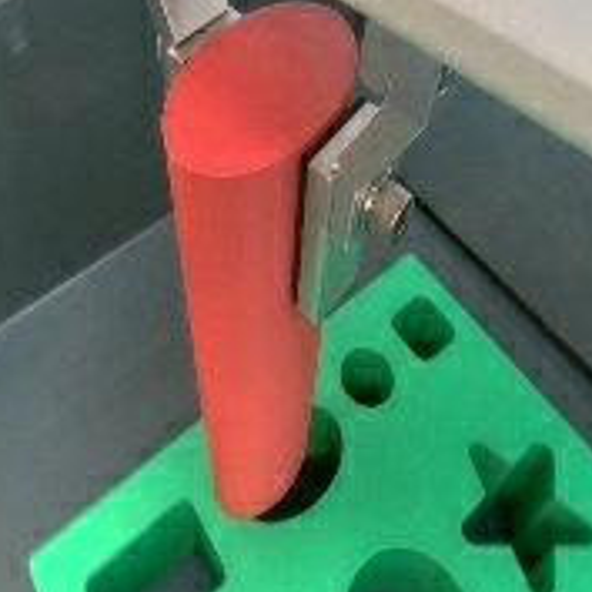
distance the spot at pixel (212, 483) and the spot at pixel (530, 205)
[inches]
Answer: I'd say 9.7 inches.
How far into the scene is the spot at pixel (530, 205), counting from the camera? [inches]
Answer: About 13.8 inches.
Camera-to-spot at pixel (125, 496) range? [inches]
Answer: I'd say 8.8 inches.
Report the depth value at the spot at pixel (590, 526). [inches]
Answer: About 9.3 inches from the camera.
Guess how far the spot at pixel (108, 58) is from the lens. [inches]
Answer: Maybe 12.5 inches.
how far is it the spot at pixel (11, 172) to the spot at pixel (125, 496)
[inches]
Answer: Around 6.8 inches.
